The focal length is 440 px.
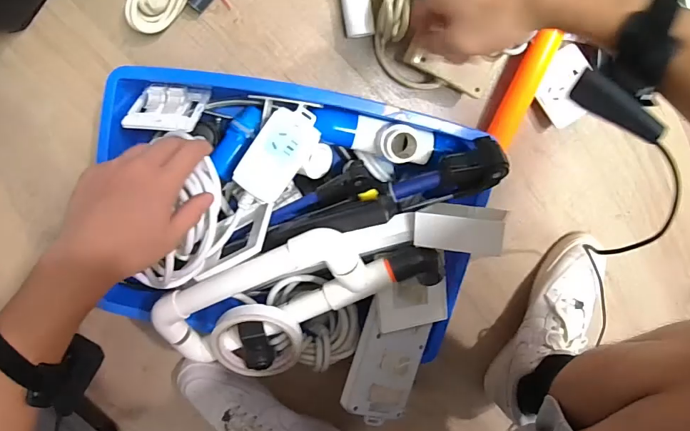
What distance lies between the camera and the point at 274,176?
436 mm

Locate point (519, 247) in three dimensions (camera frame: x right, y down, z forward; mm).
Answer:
(242, 40, 577)

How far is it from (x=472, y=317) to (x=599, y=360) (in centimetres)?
31.7

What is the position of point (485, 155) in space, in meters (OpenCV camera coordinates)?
(0.137, -0.062, 0.419)

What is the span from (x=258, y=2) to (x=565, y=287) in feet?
1.743

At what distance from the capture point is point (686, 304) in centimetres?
61.1

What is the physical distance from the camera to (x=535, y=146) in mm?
531

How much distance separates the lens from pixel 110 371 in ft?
1.902

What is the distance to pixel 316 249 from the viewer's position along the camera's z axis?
1.312 feet

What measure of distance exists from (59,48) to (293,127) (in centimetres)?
36.6

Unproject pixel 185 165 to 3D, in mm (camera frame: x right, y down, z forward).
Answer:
(-128, -43, 335)

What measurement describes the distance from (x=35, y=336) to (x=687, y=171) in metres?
0.856

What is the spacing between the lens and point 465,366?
61.6 cm

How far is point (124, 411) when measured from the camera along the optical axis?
0.596 m

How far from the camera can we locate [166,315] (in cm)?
42.0

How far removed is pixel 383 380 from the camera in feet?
1.528

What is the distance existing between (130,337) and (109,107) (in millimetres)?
342
